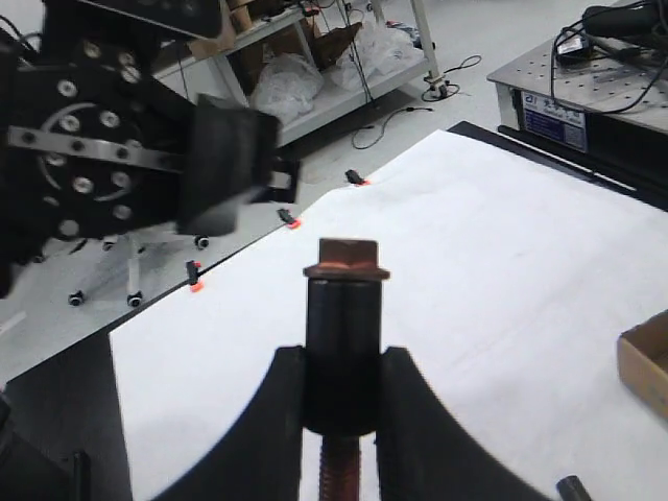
From this vantage point, how far off is the black sleeve near (341, 350)?
Roughly 4.4 inches.
Can you tell how far the surface at (230, 146) is from the camera?
Roughly 6.6 inches.
Report the depth value at the surface at (487, 22).
Roughly 109.9 inches.
what depth is the surface at (462, 412) at
Roughly 17.4 inches.
